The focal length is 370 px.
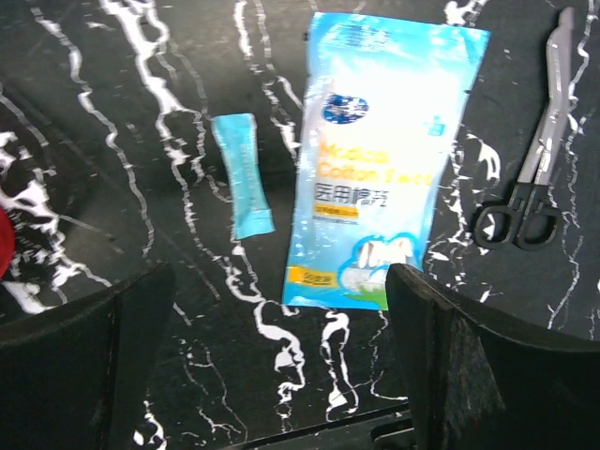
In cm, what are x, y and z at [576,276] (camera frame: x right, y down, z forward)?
(20.7, 3.6, 27.4)

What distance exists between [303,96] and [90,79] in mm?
113

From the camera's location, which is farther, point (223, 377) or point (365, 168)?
point (223, 377)

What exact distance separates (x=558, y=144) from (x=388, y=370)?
7.88 inches

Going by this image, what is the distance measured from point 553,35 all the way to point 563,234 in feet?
0.44

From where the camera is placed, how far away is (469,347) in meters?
0.08

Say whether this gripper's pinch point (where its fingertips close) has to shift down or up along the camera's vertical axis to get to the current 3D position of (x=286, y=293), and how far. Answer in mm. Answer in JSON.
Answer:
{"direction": "down", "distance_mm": 27}

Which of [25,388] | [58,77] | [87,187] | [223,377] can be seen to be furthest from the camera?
[223,377]

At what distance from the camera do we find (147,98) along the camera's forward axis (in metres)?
0.20

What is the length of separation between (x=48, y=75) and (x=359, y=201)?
7.05 inches

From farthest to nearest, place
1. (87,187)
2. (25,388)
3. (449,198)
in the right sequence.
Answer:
(449,198)
(87,187)
(25,388)

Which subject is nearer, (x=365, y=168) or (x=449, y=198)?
(x=365, y=168)

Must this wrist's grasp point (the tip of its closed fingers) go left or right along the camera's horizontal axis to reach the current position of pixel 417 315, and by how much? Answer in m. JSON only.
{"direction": "right", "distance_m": 0.044}

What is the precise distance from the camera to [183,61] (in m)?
0.19

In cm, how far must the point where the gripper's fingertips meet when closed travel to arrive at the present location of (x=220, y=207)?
9.2

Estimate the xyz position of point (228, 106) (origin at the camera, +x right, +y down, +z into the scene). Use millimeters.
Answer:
(-40, -68, 204)

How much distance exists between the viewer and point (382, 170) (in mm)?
211

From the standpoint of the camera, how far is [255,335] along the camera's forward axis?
267 millimetres

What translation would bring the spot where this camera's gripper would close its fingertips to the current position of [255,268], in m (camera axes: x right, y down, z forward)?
(-0.022, 0.010, 0.096)

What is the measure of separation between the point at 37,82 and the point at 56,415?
0.18 meters

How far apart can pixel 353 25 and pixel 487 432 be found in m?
0.19

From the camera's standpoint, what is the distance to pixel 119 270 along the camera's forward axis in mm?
236

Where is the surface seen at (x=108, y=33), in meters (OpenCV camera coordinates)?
(-0.097, -0.099, 0.184)

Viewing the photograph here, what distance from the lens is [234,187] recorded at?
21.7 centimetres

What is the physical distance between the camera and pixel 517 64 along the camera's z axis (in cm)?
20.9

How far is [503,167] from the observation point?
0.23 metres
